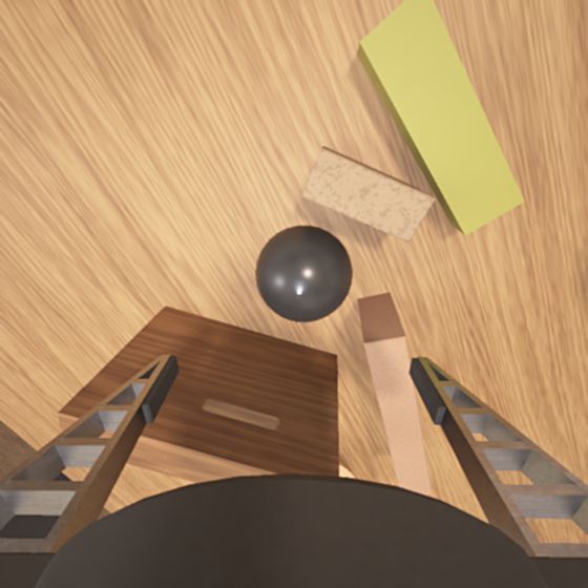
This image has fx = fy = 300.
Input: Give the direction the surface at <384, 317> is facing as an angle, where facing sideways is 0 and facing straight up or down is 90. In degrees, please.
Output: 0 degrees.
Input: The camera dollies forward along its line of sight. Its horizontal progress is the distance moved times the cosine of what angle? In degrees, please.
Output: 62 degrees.
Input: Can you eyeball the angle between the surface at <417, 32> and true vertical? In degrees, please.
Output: 90 degrees.
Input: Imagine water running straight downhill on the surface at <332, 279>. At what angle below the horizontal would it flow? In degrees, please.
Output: 40 degrees.
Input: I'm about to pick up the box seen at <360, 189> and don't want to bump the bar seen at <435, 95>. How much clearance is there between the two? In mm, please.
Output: 7 millimeters.
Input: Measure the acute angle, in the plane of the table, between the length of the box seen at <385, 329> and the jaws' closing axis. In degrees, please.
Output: 73 degrees.
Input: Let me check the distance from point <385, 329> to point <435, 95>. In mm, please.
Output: 116 millimeters.
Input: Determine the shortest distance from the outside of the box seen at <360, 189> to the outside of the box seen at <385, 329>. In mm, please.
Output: 47 millimeters.
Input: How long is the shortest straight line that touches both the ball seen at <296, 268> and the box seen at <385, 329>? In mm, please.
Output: 18 millimeters.
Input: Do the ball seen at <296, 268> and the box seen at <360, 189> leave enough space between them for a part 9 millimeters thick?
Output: Yes.
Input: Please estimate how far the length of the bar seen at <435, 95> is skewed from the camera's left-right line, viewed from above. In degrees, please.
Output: 53 degrees.
